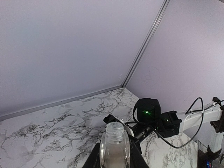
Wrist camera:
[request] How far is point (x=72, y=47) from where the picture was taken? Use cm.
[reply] About 40.9 cm
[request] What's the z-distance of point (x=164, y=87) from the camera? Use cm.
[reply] About 78.3 cm
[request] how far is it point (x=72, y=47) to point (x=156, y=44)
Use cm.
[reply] About 59.4 cm
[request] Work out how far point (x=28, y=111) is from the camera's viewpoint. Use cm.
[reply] About 36.0 cm
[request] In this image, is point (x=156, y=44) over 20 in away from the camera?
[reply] Yes
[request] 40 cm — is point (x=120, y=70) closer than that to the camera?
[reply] No
